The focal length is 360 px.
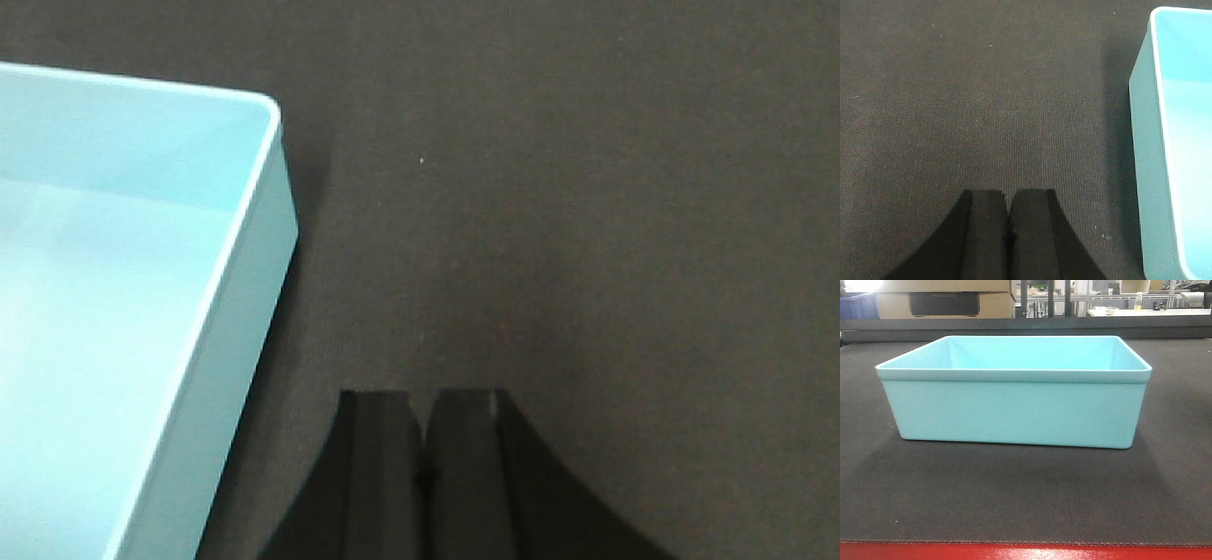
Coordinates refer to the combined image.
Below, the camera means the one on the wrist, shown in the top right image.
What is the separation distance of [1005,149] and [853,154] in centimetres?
15.3

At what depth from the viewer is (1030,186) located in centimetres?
36.5

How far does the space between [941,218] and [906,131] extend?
0.10m

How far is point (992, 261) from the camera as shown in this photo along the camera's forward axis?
3.24 inches

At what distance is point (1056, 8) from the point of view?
466mm

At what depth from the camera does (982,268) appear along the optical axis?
0.265 feet

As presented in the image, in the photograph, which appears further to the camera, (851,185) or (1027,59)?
(1027,59)

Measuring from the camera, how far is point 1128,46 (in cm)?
44.7

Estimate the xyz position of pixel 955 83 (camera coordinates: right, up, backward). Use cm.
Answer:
(-8.0, 6.4, -40.6)

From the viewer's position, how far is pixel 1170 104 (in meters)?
0.41

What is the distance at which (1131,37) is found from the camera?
17.86 inches

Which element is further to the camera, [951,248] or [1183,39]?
[1183,39]

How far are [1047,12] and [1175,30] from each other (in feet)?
0.53

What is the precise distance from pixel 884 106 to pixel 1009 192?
0.17 m

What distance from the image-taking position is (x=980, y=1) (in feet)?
1.51

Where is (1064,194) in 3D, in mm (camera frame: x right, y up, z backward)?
(38, -53, -365)

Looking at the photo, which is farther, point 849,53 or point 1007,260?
point 849,53
